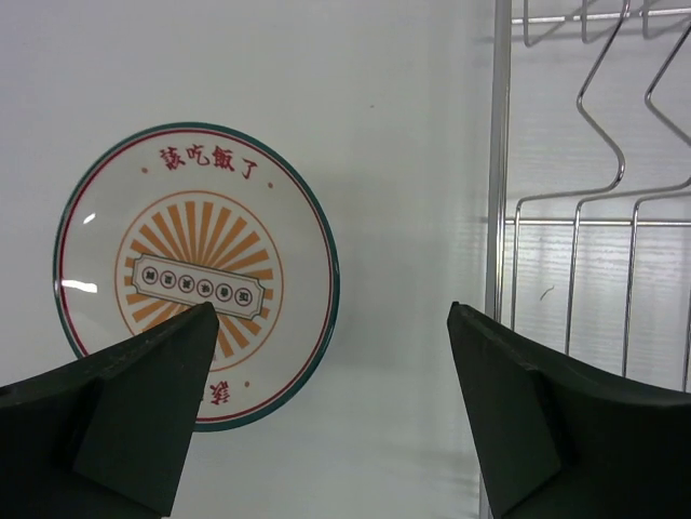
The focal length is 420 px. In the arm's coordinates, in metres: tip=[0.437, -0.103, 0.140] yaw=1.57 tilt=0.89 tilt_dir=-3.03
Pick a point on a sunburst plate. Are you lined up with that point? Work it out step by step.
Sunburst plate: pixel (194, 205)
Going straight down, the gripper lands at: (365, 289)
Gap right in the picture: about -0.114 m
Gap up in the picture: about 0.057 m
Picture right, in the arm's axes = (cos(yaw), sin(yaw)) = (cos(1.57), sin(1.57)) = (0.001, 1.000)
Picture up, in the arm's axes = (-sin(yaw), cos(yaw)) = (-1.000, 0.001)
Move = gap right * picture right + gap up * picture up = -0.114 * (0.001, 1.000) + 0.057 * (-1.000, 0.001) = (-0.057, -0.114) m
Target = tip + move = (0.437, -0.103) + (-0.057, -0.114) = (0.380, -0.217) m
Length of the move = sqrt((-0.057)^2 + (-0.114)^2) = 0.127 m
Lined up (within 0.02 m)? 0.127 >= 0.02, so no
